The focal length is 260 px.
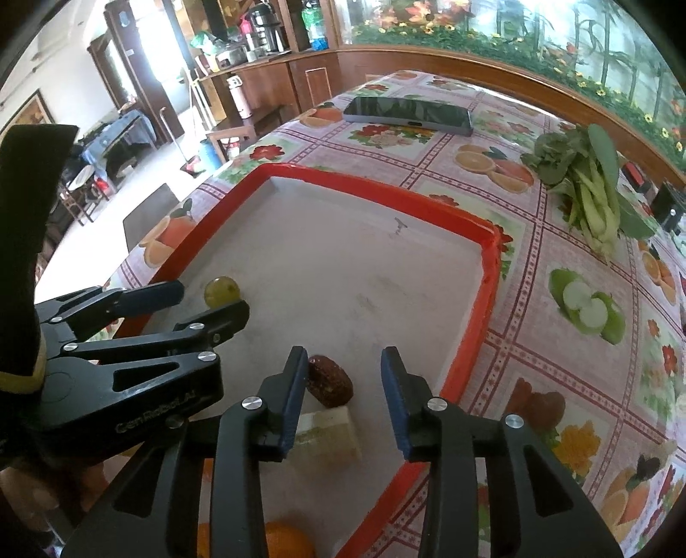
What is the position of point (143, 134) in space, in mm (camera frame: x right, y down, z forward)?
(-2696, -2068, 2395)

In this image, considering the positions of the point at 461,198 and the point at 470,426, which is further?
the point at 461,198

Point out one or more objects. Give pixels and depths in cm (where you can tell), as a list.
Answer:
- phone (407, 115): 27.0 cm
- brown date (329, 381): 12.3 cm
- orange fruit (287, 542)

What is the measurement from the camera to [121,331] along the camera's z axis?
145mm

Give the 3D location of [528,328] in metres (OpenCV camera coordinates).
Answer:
(0.118, 0.026, 0.134)

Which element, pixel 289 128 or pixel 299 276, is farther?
pixel 289 128

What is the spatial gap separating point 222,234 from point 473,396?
0.216 m

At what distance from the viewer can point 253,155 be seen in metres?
0.265

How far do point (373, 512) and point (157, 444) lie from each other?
9.2 centimetres

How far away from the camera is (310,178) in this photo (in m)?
0.198

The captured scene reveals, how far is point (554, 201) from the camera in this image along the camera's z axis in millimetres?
183

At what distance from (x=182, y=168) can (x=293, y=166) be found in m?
2.267

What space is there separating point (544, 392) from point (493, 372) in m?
0.039

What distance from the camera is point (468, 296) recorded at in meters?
0.150

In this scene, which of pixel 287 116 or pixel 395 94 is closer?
pixel 395 94

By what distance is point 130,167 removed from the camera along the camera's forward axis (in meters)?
2.396

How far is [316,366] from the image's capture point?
0.415ft

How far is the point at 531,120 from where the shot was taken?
10.44 inches
